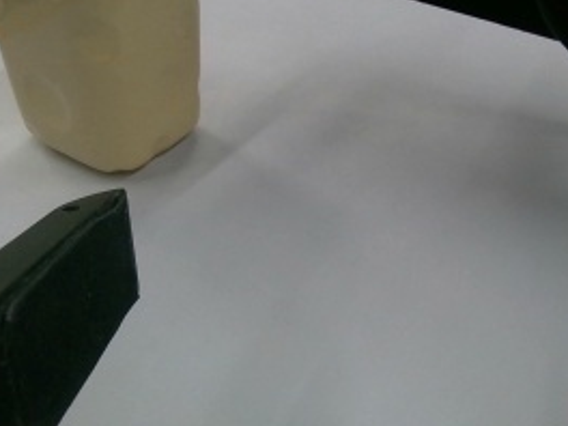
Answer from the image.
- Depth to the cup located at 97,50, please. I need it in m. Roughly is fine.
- approx. 0.22 m
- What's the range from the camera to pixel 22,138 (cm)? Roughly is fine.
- approx. 29 cm
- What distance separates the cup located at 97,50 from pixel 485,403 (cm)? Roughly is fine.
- approx. 23 cm
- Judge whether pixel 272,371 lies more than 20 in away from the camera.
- no
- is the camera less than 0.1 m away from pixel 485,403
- no
